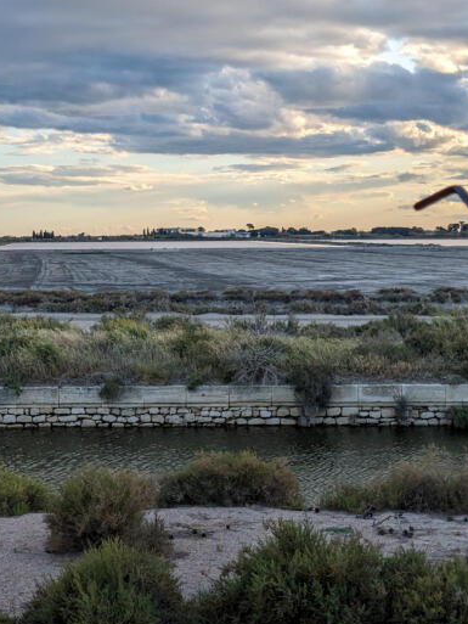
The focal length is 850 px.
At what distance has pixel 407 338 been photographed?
78.1 ft

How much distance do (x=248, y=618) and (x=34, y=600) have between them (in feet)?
5.68

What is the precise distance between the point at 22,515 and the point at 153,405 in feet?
25.5

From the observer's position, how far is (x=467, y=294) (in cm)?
4585

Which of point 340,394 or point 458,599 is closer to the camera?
point 458,599

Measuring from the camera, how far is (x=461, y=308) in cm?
3520

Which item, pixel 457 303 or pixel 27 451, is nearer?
pixel 27 451

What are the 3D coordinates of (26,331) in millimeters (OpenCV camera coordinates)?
(-5545, 517, 22377)

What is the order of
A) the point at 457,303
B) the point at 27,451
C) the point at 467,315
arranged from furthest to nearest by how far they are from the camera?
the point at 457,303, the point at 467,315, the point at 27,451

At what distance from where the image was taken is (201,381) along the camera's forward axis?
1907 centimetres

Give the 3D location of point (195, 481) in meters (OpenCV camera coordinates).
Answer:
(-0.53, 2.24, 11.41)

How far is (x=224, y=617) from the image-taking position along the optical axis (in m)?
6.61

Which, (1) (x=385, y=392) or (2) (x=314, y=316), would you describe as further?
(2) (x=314, y=316)

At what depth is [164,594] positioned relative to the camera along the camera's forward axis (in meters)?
6.88

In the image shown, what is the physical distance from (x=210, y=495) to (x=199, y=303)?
94.1 feet

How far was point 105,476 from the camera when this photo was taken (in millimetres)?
9241

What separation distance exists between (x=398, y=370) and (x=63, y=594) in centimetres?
1508

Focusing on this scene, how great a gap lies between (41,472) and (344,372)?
329 inches

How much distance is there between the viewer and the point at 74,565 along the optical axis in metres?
6.93

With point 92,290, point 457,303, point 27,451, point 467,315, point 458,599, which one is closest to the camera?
point 458,599

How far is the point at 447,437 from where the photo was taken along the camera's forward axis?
17754 millimetres

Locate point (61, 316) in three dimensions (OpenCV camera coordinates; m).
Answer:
(-6.76, 0.19, 32.92)

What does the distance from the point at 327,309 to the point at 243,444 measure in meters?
20.2
